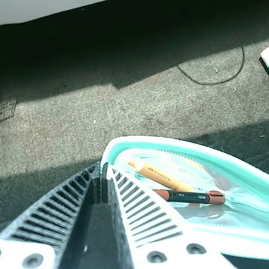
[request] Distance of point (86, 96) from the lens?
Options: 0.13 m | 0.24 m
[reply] 0.24 m
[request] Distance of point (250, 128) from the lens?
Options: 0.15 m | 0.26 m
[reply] 0.26 m
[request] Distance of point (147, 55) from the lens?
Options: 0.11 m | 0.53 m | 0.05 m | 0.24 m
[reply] 0.24 m
